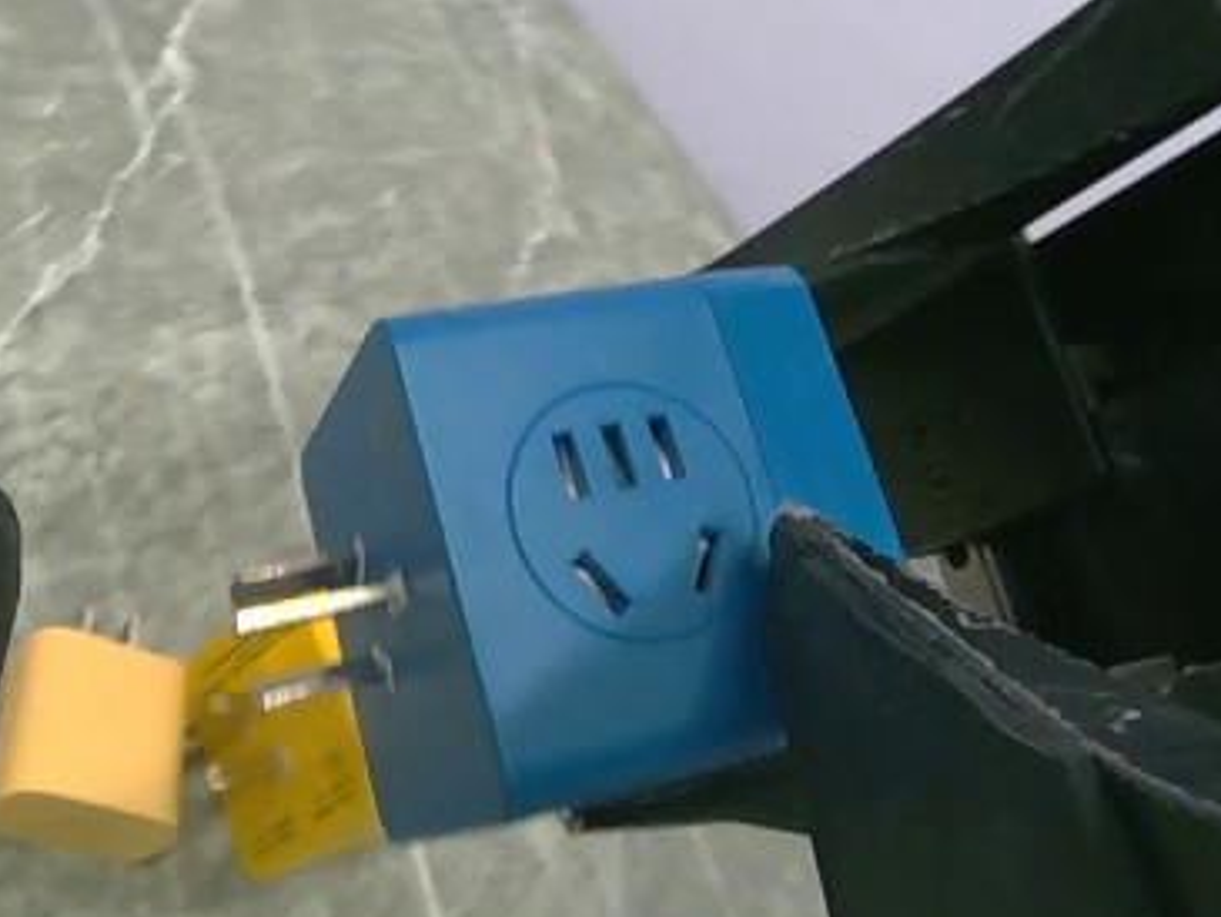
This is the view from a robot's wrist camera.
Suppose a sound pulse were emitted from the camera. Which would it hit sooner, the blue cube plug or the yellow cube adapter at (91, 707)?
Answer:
the blue cube plug
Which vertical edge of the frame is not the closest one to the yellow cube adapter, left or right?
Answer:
right
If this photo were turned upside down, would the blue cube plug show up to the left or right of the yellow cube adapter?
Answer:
left
